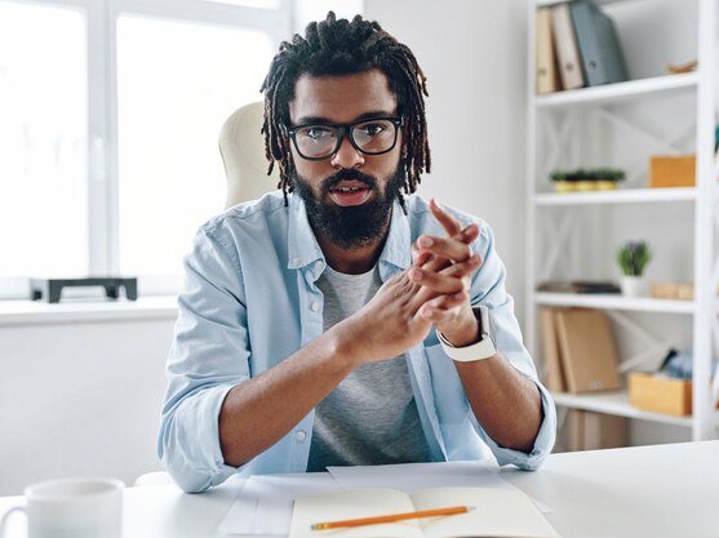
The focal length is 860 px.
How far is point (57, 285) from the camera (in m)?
2.471
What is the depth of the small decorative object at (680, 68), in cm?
255.3
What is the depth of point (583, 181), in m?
2.814
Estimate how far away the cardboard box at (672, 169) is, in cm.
257.6
